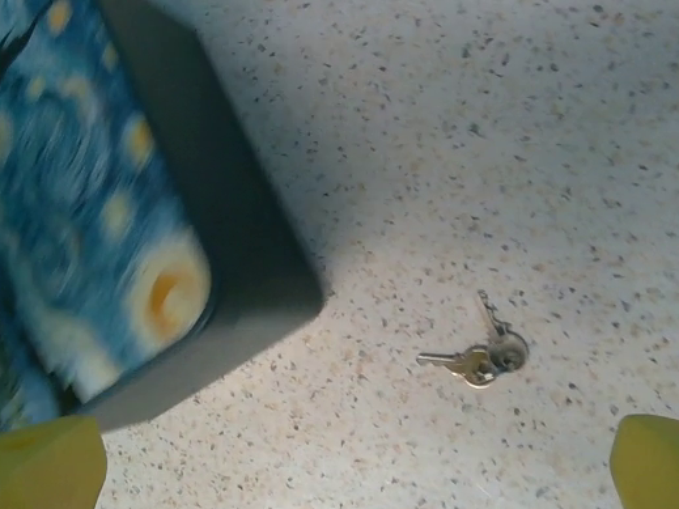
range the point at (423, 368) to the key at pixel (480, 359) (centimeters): 2.2
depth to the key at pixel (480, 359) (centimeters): 18.8
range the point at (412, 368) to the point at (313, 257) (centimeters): 6.3
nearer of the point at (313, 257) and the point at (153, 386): point at (153, 386)
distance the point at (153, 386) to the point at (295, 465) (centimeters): 7.3
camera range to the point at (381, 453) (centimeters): 20.1
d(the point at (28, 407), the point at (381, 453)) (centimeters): 13.1
